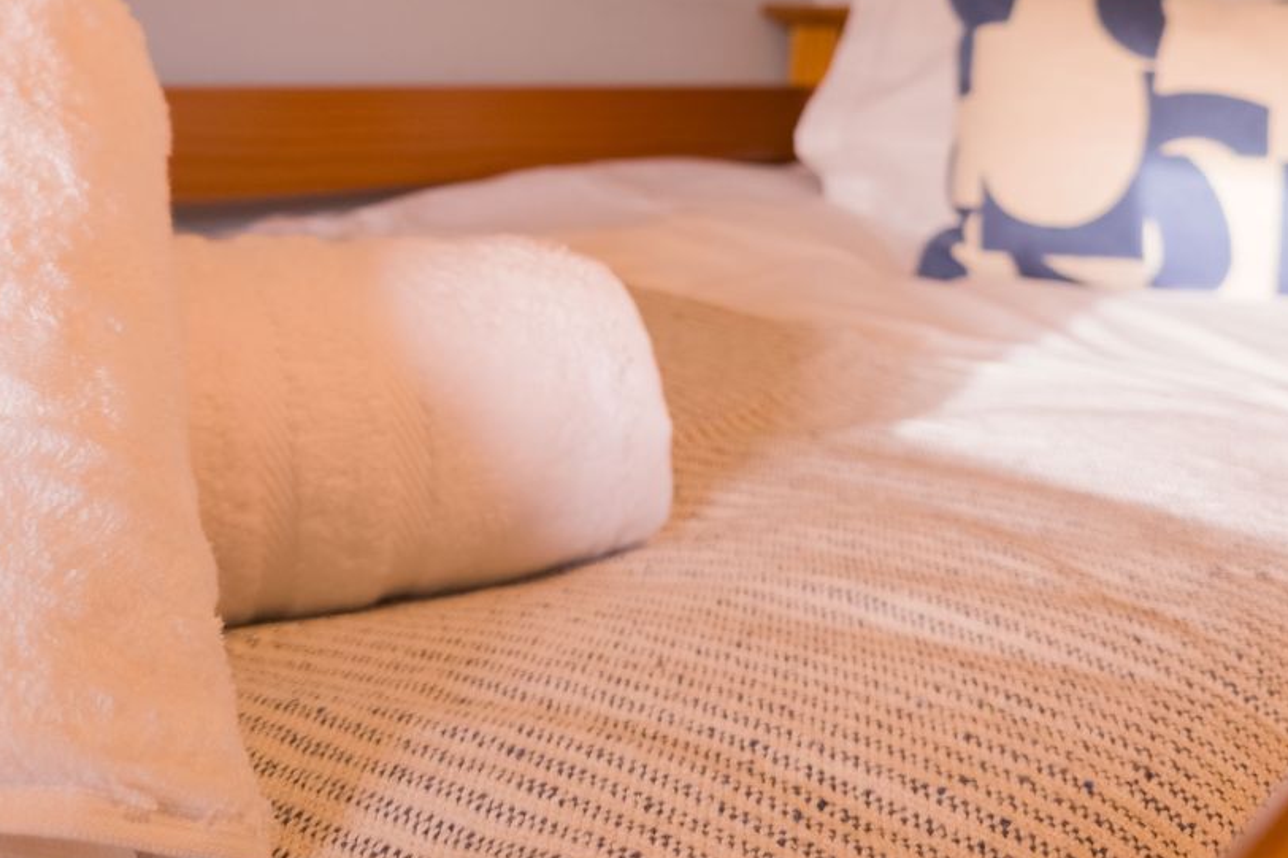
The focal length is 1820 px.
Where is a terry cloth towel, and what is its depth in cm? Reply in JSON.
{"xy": [411, 414], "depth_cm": 63.7}
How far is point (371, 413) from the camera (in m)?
0.629
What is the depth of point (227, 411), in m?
0.606
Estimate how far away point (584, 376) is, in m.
0.679
